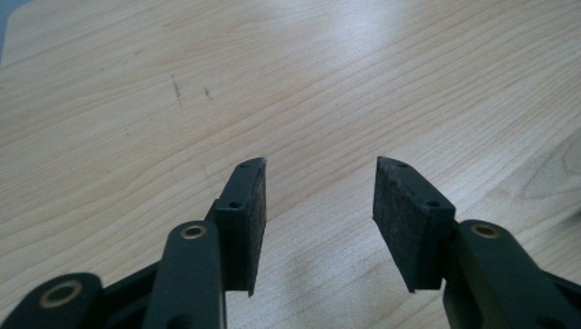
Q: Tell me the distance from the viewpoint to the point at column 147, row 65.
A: 25.5 centimeters
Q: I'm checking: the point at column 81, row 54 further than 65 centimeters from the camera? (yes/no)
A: no
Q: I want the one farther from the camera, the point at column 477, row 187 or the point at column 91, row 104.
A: the point at column 91, row 104
